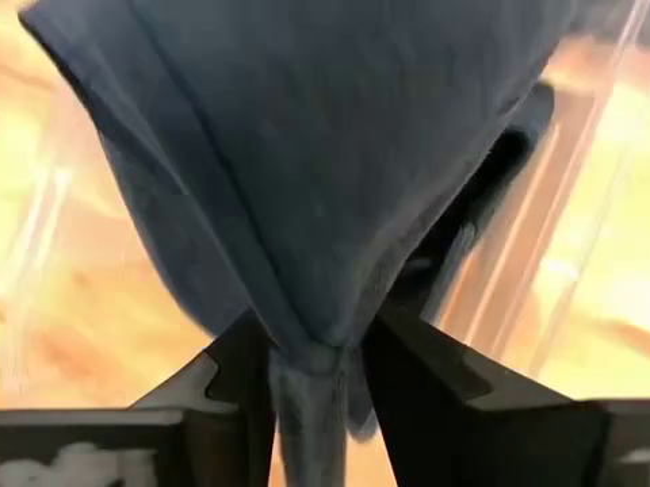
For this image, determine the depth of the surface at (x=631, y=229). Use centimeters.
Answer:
24.1 cm
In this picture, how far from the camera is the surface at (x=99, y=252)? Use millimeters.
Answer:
347 mm
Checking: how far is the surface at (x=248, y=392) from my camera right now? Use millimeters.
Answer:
62 mm
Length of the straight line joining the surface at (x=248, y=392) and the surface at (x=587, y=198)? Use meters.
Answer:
0.243 m
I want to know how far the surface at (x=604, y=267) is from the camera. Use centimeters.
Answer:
24.3 cm
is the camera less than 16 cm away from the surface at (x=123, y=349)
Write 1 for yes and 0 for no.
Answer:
0
